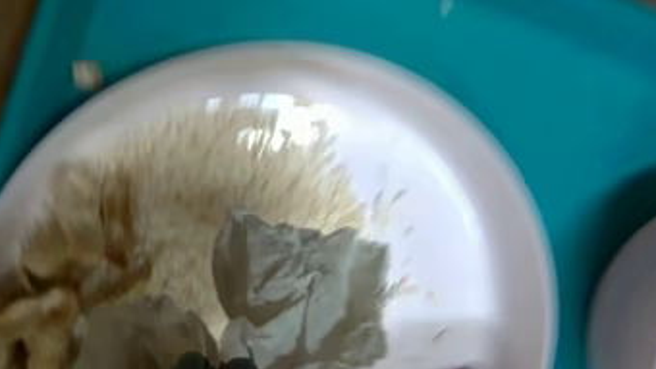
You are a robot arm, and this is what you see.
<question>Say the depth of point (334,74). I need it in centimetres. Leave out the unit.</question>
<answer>19.5</answer>
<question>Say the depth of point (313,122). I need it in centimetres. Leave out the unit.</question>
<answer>20.3</answer>
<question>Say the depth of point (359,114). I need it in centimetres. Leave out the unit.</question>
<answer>20.5</answer>
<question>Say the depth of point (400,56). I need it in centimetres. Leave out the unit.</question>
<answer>21.2</answer>
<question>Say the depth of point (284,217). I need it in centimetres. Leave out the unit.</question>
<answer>20.4</answer>
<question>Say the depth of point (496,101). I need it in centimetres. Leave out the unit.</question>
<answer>22.5</answer>
